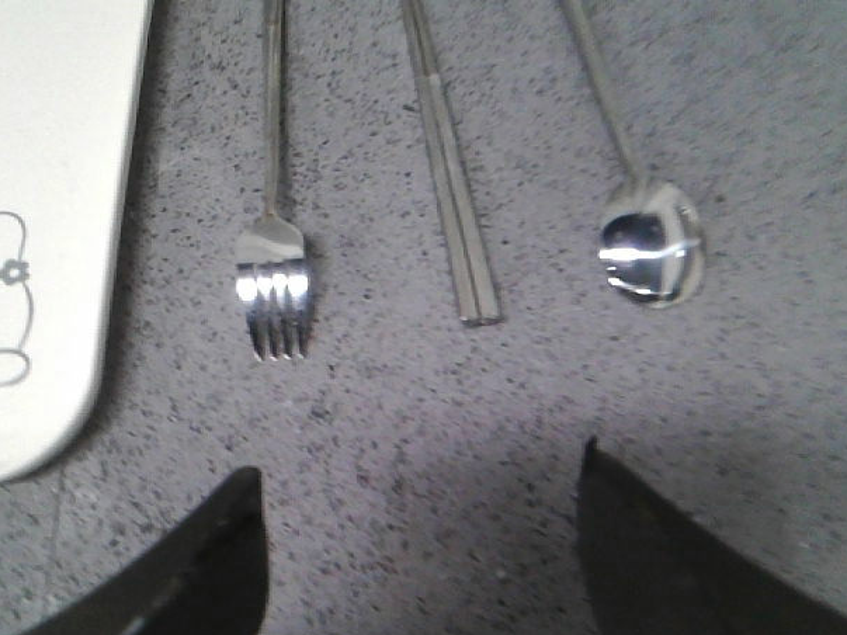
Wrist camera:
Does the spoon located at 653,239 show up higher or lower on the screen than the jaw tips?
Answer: higher
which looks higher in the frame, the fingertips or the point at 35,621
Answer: the fingertips
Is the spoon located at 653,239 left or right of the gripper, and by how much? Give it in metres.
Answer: 0.085 m to the right
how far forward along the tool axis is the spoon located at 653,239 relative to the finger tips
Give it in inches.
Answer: 5.9 in
